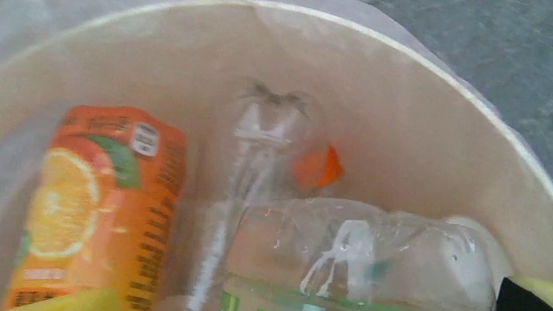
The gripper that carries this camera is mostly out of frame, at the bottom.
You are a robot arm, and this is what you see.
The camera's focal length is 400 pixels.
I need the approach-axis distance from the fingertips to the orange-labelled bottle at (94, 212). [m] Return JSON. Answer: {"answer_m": 0.058}
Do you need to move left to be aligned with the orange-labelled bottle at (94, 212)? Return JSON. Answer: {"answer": true}
